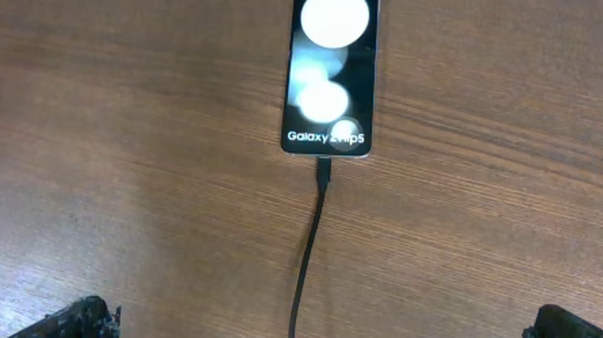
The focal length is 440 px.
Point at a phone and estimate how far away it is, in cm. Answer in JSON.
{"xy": [326, 127], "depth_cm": 34.3}
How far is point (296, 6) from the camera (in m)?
0.369
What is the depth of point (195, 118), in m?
0.363
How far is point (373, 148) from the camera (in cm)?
34.2
